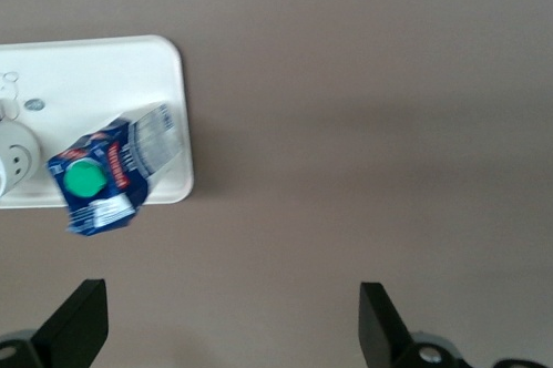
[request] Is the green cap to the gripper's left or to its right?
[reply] left
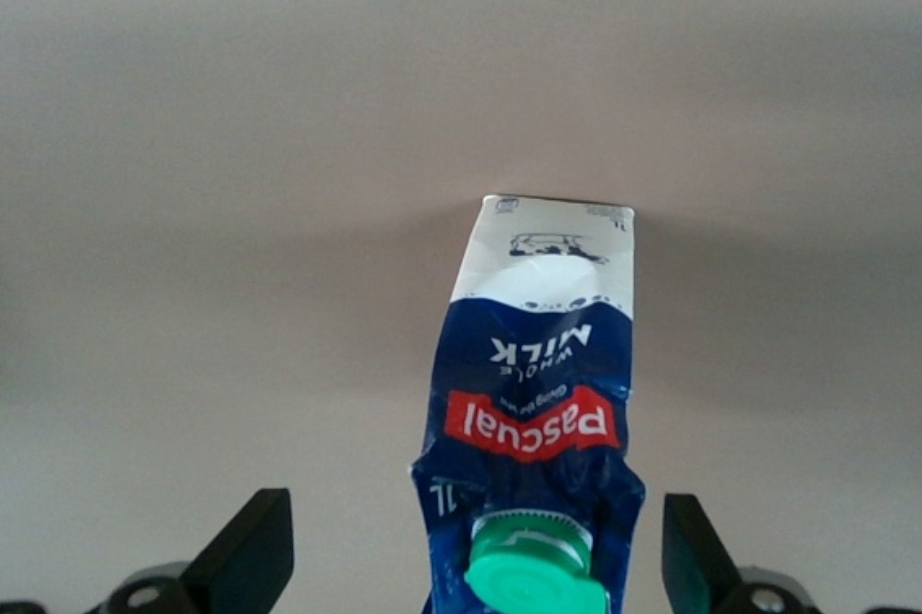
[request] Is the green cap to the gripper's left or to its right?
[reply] right
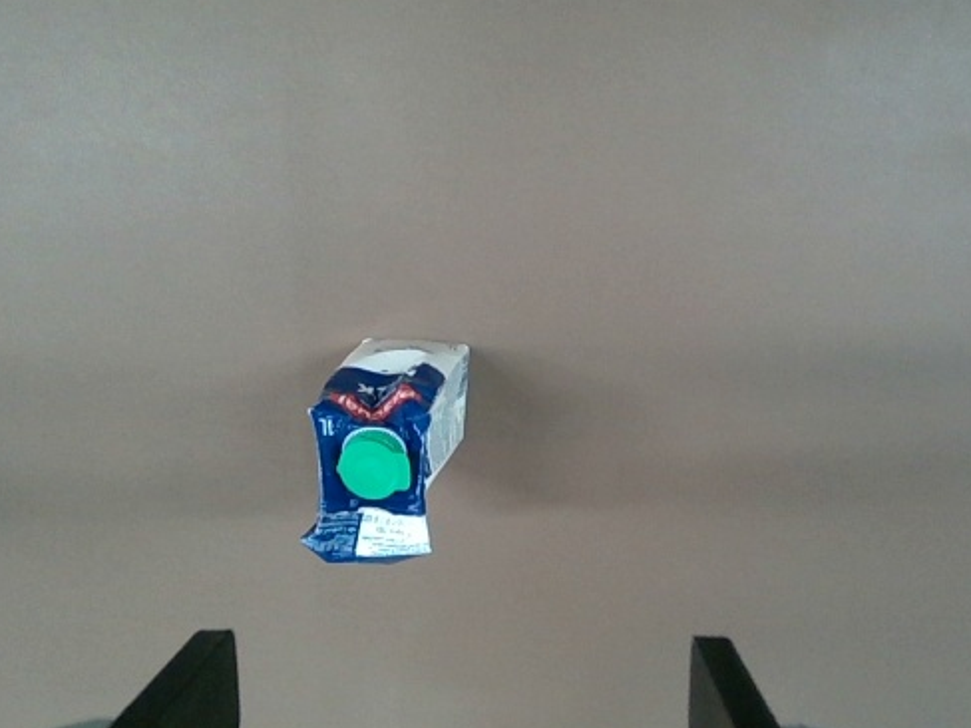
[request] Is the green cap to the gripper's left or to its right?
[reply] left
